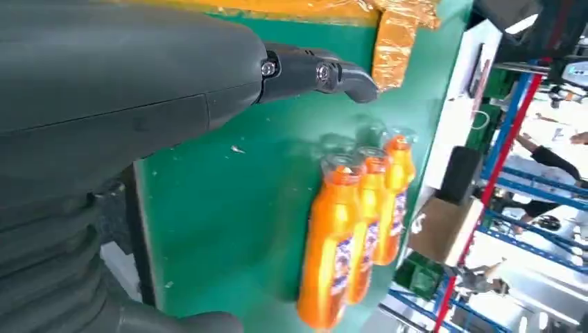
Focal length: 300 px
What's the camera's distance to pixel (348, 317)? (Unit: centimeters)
82.7
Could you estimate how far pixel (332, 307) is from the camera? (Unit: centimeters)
48.0
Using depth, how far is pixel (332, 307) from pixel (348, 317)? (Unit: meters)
0.405
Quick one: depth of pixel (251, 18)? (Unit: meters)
0.271
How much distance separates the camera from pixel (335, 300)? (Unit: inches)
18.9
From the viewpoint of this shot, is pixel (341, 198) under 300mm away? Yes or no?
No.
